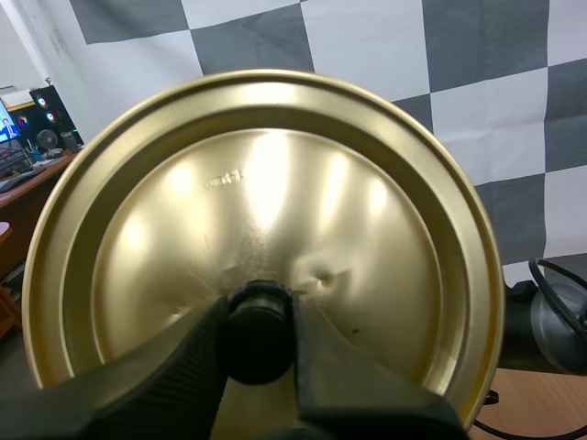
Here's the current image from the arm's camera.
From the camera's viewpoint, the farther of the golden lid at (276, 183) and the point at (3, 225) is the point at (3, 225).
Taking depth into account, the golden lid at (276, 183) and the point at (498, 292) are ten centimetres apart.
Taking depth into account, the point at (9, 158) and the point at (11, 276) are one hundred eight centimetres apart.
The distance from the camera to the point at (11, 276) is two hundred seventy centimetres.
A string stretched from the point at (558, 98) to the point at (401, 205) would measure fifty-one centimetres.
